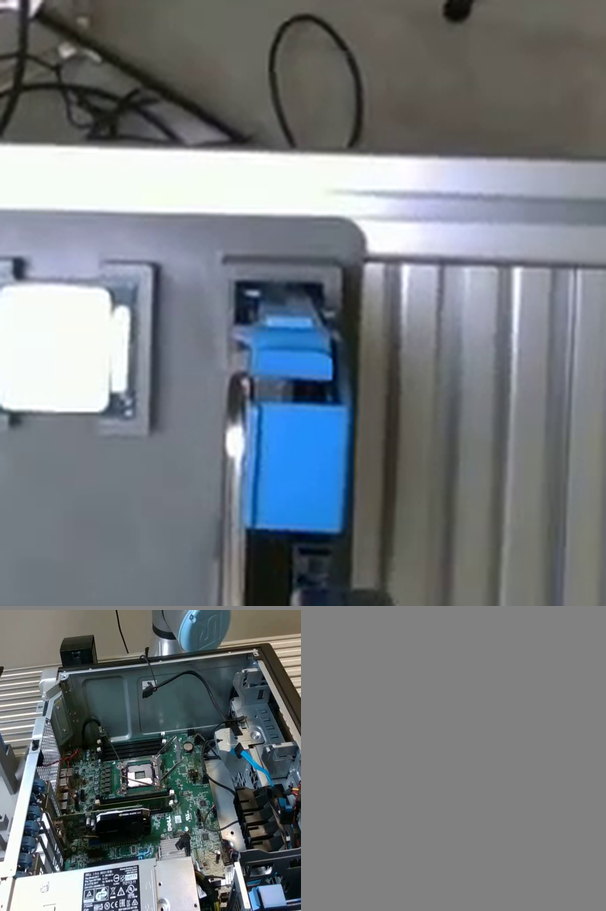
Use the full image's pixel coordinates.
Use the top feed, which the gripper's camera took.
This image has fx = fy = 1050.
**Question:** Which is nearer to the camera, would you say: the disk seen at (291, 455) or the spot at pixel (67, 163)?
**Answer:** disk seen at (291, 455)

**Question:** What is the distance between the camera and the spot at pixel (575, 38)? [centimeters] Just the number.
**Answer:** 119.3

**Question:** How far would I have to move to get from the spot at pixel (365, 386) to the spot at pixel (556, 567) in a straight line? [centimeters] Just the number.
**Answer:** 9.5

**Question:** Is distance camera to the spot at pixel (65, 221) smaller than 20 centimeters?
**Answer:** Nope

